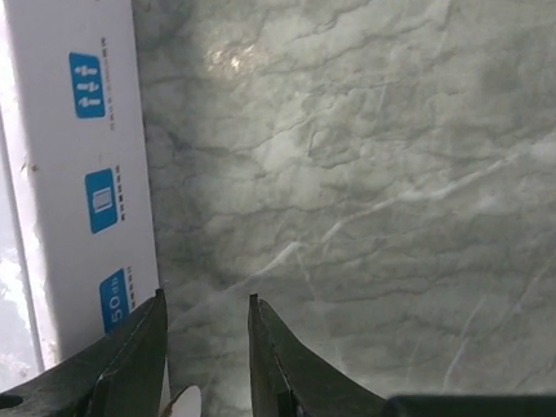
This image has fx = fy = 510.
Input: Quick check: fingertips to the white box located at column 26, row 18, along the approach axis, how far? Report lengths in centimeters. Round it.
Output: 2
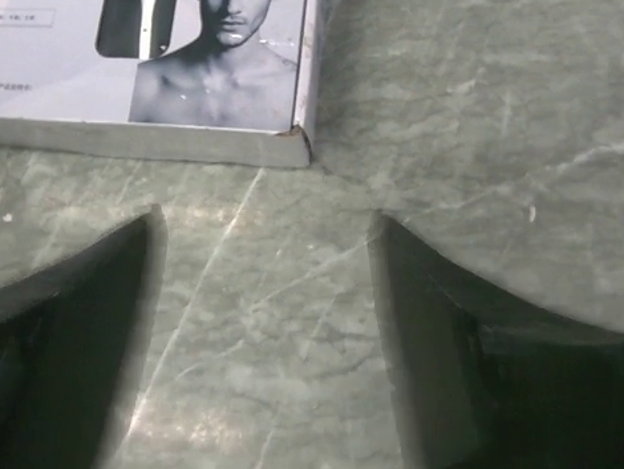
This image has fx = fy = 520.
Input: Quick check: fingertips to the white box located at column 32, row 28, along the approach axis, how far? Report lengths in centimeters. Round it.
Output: 17
